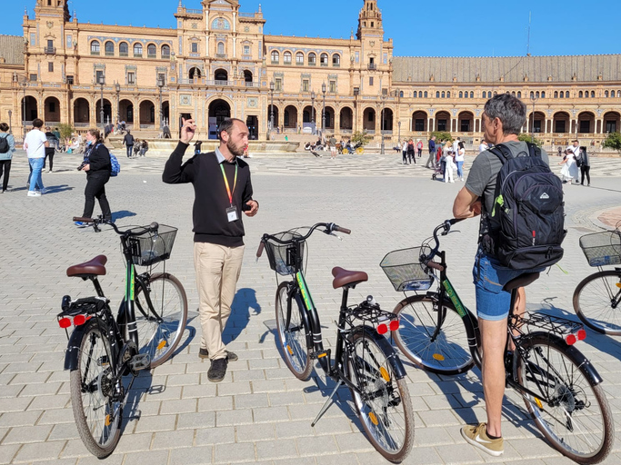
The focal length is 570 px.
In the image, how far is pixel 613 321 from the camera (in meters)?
5.68

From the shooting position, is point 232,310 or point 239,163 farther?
point 232,310

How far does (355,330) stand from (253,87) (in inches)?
2702

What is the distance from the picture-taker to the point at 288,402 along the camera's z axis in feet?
13.2

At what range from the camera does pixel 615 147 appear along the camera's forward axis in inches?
2343

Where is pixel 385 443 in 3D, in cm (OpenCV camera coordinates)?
(44, 124, 333)

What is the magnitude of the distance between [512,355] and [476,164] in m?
1.26

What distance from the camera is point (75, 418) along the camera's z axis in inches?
119

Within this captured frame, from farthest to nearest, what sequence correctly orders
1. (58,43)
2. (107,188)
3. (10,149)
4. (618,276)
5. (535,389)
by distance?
(58,43)
(107,188)
(10,149)
(618,276)
(535,389)

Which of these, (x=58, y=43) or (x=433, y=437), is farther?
(x=58, y=43)

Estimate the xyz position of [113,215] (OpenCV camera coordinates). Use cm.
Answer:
(-440, -37, 1268)

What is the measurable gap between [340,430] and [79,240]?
7656 millimetres

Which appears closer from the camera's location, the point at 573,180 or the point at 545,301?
the point at 545,301

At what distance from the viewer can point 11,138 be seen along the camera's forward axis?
51.5 ft

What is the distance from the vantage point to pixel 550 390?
338 centimetres

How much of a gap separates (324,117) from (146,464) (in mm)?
78363

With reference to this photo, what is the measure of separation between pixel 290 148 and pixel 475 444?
4645 cm

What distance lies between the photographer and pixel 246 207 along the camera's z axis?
4534mm

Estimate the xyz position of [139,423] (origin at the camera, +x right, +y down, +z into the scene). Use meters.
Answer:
(-1.11, 1.24, 3.69)

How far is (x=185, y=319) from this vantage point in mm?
5021

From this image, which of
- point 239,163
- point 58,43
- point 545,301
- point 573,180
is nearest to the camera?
point 239,163

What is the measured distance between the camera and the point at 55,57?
74730 mm

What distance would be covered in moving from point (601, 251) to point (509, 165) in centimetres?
289
